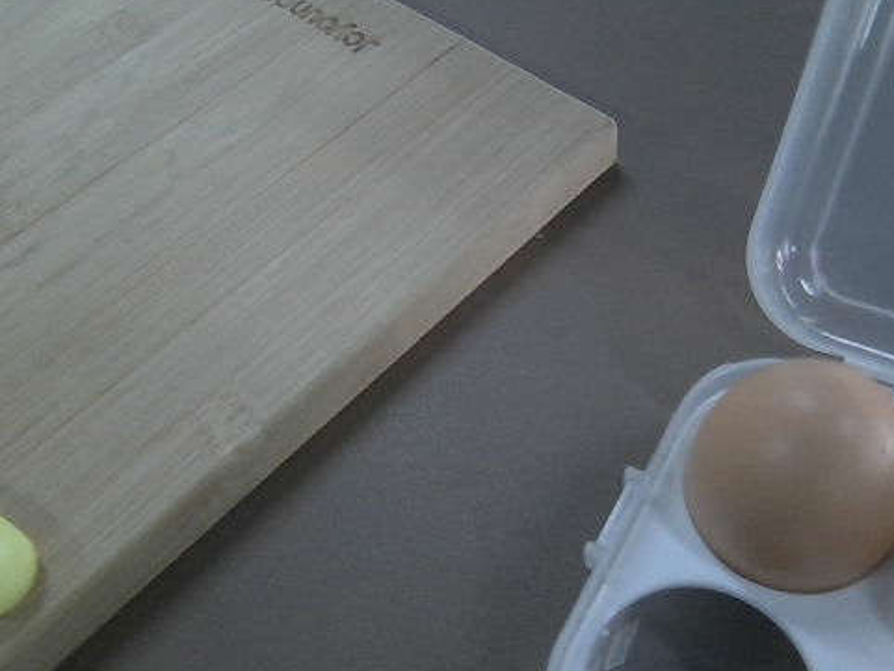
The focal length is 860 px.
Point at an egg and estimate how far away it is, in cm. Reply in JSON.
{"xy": [800, 469], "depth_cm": 15.8}
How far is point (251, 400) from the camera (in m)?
0.22
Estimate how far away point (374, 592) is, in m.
0.21
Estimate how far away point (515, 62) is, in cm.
30.3
